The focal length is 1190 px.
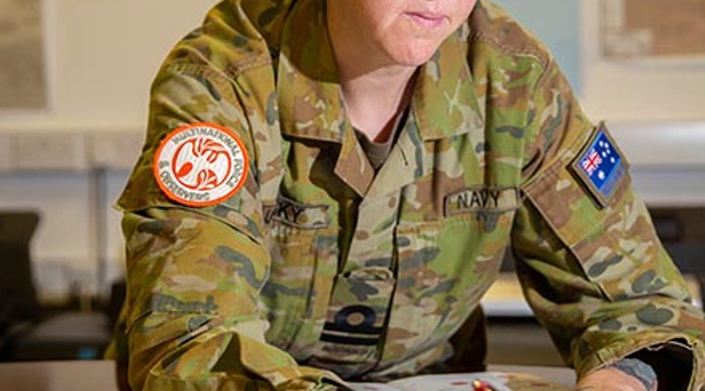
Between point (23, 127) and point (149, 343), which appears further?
point (23, 127)

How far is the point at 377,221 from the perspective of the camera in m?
1.34

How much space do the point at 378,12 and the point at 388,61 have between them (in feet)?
0.37

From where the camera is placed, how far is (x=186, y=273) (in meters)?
1.12

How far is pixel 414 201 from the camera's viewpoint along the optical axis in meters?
1.36

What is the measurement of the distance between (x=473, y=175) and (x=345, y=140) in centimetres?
16

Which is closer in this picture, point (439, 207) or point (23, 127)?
point (439, 207)

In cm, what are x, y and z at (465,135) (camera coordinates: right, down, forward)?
(13, -7, 137)

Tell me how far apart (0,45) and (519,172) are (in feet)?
7.45

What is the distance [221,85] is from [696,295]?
1.60 meters

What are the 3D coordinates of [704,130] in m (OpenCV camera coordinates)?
(0.90, -0.17, 3.03)

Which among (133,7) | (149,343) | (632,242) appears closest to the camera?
(149,343)

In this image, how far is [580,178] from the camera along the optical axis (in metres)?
1.35

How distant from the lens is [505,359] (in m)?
2.39

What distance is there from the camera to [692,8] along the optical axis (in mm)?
3065

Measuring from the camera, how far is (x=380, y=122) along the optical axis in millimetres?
1394

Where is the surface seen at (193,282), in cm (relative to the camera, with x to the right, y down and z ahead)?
(-15, 8, 112)

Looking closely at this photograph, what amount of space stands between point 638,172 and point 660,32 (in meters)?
0.37

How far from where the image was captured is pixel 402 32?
1218 millimetres

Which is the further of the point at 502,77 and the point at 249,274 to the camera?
the point at 502,77

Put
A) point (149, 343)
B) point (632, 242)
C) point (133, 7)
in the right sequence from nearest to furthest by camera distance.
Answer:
1. point (149, 343)
2. point (632, 242)
3. point (133, 7)

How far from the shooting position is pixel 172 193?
1.16 metres

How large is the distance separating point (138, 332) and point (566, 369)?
532mm
